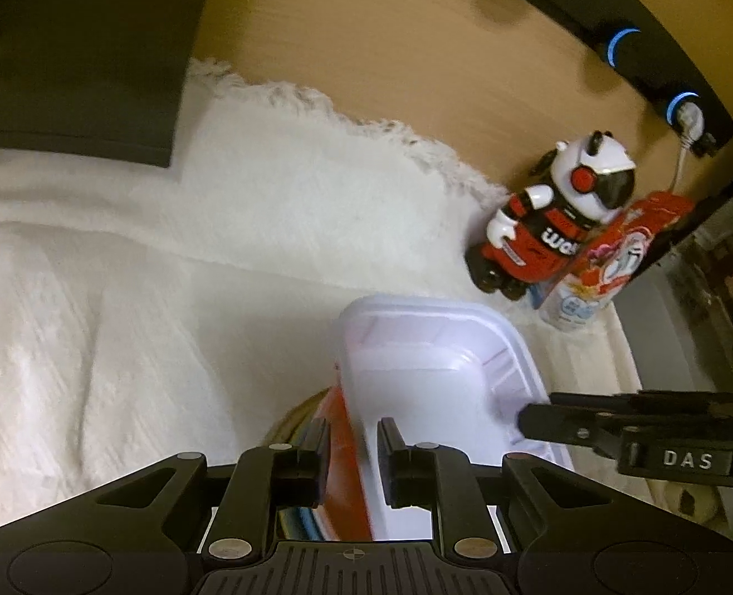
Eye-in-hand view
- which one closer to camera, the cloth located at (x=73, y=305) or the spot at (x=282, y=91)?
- The cloth located at (x=73, y=305)
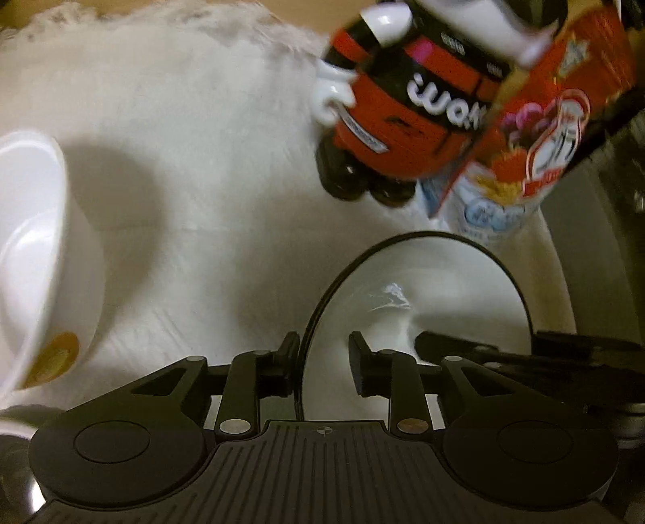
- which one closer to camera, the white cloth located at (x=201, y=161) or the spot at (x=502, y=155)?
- The spot at (x=502, y=155)
